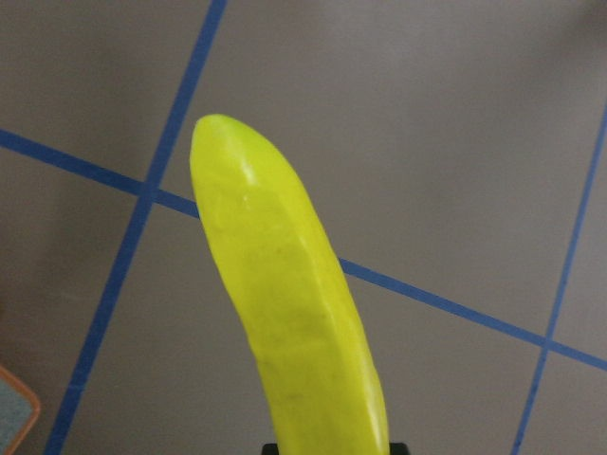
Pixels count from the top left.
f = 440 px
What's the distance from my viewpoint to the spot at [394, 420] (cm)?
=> 38.3 cm
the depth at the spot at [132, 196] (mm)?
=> 297 mm
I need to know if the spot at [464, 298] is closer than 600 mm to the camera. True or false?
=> True
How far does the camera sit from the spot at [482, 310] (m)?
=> 0.414 m
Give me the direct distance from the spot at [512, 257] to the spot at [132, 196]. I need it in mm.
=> 345 mm
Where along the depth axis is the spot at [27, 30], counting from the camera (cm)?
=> 27.0 cm
